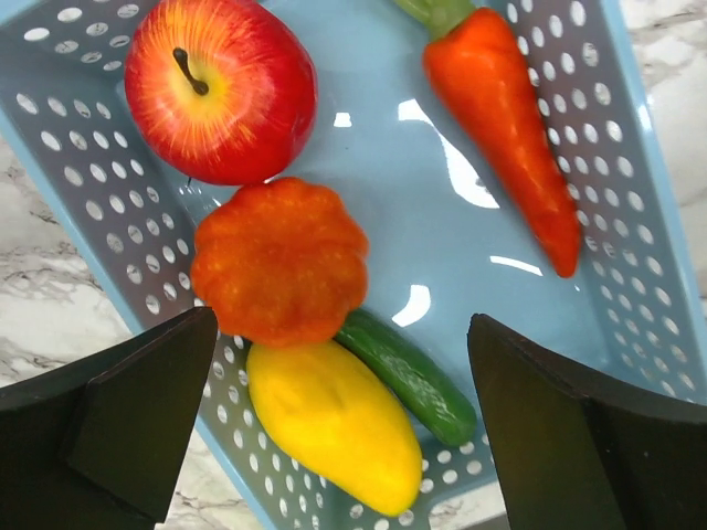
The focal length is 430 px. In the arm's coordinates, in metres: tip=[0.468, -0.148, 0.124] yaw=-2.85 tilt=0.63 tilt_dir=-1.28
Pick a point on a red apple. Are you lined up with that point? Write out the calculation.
Red apple: at (222, 80)
Where the gripper would land if lowered vertically: (341, 291)
Offset right in the image ≈ -0.043 m
Offset up in the image ≈ 0.085 m
Image right, in the arm's axes = (cos(yaw), sin(yaw)) = (cos(-2.85), sin(-2.85)) = (-0.958, -0.287)
Image up, in the arm's axes = (-sin(yaw), cos(yaw)) = (0.287, -0.958)
Move = offset right * image right + offset up * image up = -0.043 * (-0.958, -0.287) + 0.085 * (0.287, -0.958) = (0.066, -0.069) m
Goal = tip + move = (0.468, -0.148) + (0.066, -0.069) = (0.534, -0.217) m
Distance to move = sqrt(0.066^2 + (-0.069)^2) = 0.095 m
Lined up (within 0.02 m)? 0.095 >= 0.02, so no
